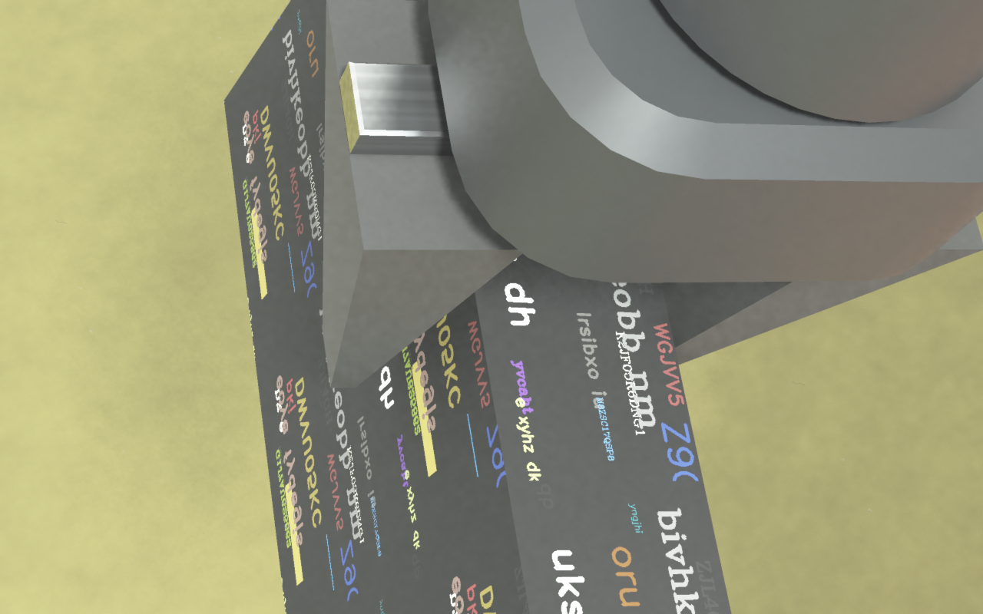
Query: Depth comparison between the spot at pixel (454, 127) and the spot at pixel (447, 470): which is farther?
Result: The spot at pixel (447, 470)
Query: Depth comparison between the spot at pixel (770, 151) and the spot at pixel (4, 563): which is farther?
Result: The spot at pixel (4, 563)
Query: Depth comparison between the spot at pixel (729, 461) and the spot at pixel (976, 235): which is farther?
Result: The spot at pixel (729, 461)
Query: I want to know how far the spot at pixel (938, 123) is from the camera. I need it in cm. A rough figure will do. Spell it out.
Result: Twenty-three centimetres
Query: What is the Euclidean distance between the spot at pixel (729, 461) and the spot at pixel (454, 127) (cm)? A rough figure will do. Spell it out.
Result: One hundred forty centimetres
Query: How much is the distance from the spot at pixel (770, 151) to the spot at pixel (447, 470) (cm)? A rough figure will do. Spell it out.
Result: Eleven centimetres
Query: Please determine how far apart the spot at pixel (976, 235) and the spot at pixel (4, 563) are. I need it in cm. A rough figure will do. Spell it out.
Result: One hundred thirty-seven centimetres
